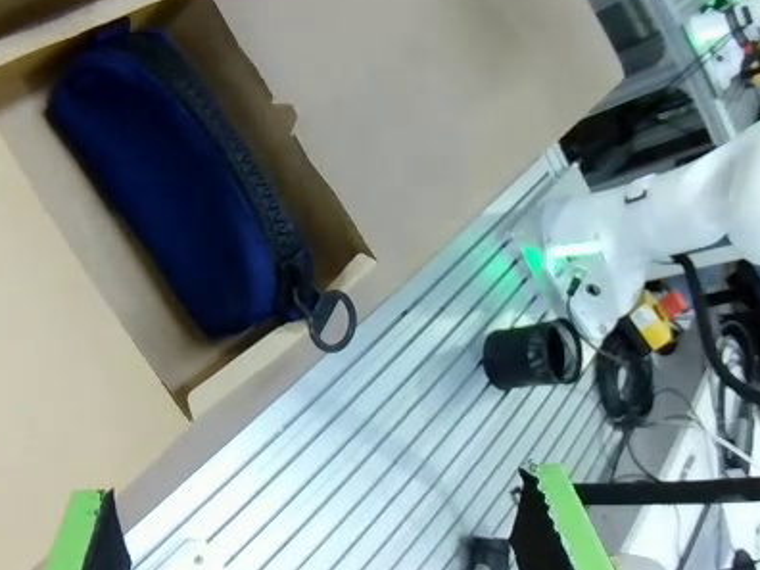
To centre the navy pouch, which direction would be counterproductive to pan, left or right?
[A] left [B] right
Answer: B
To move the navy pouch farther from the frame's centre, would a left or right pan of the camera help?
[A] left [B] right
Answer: B
